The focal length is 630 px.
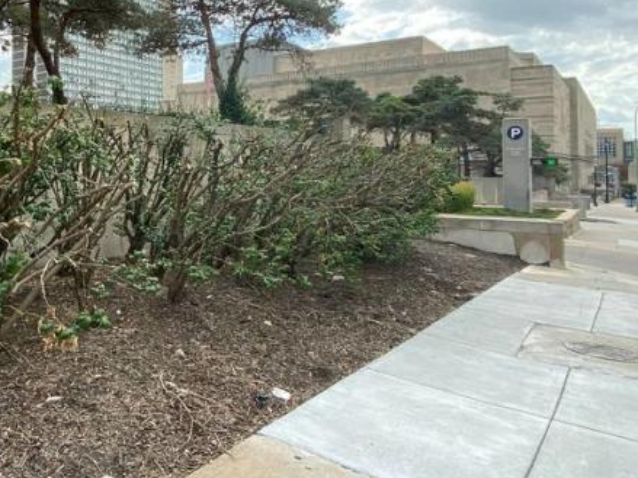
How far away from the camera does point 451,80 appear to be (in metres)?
40.5

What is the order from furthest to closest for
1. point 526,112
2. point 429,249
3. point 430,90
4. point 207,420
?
1. point 526,112
2. point 430,90
3. point 429,249
4. point 207,420

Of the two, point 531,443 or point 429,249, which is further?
point 429,249

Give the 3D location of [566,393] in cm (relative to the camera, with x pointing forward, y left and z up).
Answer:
(457, -146, -92)

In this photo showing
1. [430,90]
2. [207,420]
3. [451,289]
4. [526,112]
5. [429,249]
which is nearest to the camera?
[207,420]

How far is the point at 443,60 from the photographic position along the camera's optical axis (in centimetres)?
7895

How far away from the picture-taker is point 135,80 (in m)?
14.8

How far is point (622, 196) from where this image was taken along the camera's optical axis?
8596 cm

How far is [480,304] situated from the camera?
7.27 m

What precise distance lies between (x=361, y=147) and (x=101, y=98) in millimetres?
3334

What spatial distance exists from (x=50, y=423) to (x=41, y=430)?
8 cm

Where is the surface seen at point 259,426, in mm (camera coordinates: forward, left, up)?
(3478, 348, -971)

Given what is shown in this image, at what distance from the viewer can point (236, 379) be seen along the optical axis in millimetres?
3968

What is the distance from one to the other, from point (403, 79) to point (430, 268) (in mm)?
75789

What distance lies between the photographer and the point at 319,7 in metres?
16.6

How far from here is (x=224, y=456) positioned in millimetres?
3064

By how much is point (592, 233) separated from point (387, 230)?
14776 mm

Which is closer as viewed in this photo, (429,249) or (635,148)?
(429,249)

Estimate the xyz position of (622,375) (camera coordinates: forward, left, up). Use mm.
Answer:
(5070, -1977, -879)

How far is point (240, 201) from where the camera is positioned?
5.17 meters

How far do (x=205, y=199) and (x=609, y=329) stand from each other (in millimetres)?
3901

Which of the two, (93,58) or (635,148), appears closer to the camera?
(93,58)

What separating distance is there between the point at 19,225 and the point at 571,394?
354 centimetres
